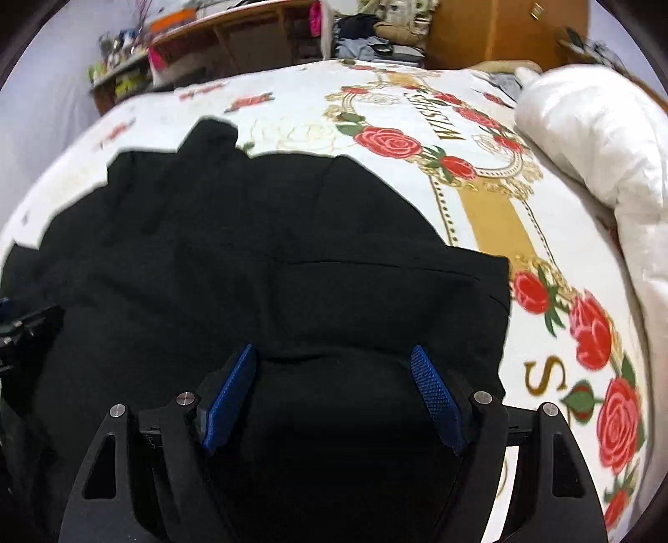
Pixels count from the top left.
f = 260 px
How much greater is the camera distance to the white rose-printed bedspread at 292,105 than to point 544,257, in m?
0.198 m
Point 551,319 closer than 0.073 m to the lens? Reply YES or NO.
NO
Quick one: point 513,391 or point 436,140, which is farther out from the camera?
Point 436,140
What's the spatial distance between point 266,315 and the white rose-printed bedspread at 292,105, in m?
0.458 m
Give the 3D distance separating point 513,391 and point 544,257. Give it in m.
0.161 m
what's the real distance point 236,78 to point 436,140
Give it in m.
0.762 m
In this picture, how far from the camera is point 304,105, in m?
0.408 m
